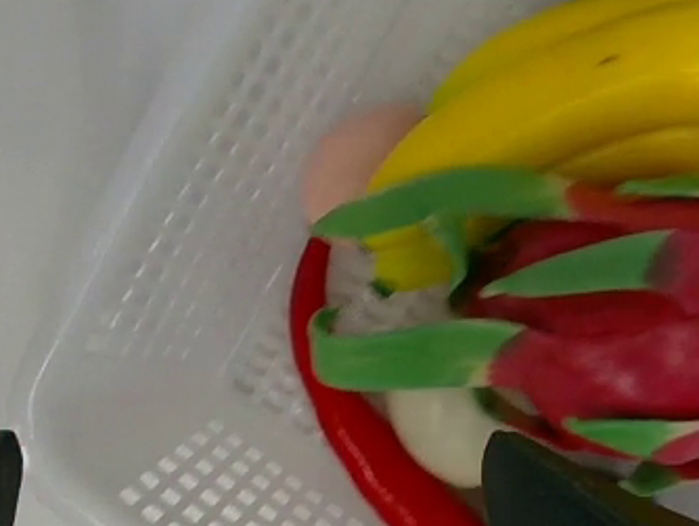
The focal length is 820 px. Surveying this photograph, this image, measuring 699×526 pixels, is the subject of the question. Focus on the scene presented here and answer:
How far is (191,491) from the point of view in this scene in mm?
293

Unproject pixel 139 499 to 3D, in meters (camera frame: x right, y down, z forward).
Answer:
(-0.073, 0.083, 0.275)

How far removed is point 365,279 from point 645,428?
0.444 feet

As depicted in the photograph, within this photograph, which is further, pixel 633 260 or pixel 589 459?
pixel 589 459

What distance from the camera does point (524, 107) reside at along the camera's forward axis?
271 mm

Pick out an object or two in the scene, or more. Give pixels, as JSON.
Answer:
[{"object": "perforated clear tray", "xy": [208, 464]}]

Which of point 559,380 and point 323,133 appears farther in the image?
point 323,133

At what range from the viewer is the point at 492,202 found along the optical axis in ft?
0.84

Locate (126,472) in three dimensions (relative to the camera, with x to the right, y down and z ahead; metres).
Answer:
(-0.080, 0.075, 0.281)

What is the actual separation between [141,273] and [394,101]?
0.421 feet

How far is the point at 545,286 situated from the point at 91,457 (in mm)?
162

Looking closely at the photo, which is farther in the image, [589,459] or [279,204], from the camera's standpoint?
[279,204]

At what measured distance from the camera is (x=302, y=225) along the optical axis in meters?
0.36

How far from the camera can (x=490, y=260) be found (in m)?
0.27

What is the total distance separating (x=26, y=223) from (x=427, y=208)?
0.714 ft

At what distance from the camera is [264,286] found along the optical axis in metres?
0.36

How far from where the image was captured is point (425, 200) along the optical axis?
0.26 meters

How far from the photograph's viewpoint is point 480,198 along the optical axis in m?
0.26
